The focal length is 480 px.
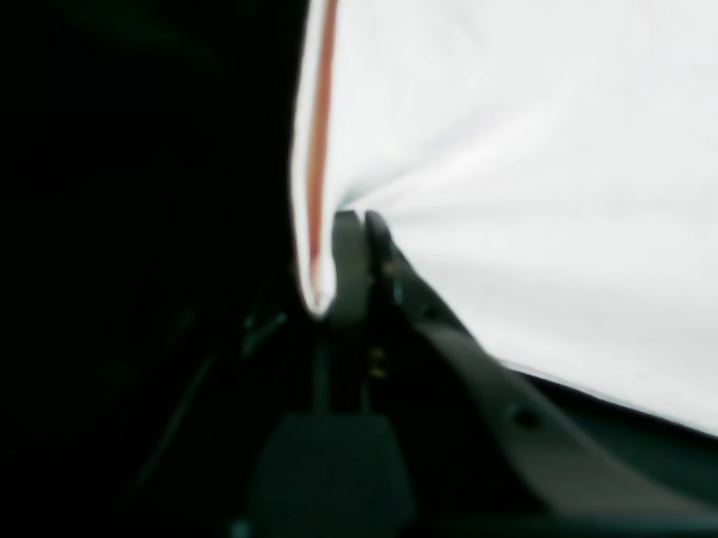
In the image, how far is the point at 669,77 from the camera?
187mm

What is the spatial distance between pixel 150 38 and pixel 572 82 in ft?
0.483

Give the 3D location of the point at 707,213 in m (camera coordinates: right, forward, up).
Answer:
(0.130, 0.182, 0.021)

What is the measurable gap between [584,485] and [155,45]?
16.5cm

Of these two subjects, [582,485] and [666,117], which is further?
[666,117]

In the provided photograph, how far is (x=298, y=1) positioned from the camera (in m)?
0.163

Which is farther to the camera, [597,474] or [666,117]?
[666,117]

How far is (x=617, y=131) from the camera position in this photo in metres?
0.177

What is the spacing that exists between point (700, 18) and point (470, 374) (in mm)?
206

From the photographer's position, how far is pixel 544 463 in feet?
0.188

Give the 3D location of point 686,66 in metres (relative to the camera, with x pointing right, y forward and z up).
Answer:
(0.127, 0.190, 0.079)

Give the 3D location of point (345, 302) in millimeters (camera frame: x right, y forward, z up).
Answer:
(-3, 98, -7)

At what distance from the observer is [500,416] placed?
6.4 centimetres

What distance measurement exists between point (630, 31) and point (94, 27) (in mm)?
193

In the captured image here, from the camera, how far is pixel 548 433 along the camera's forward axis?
63 mm

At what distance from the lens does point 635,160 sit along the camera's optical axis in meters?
0.177

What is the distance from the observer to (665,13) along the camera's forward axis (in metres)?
0.190

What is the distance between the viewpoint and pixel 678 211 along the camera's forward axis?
0.588 ft
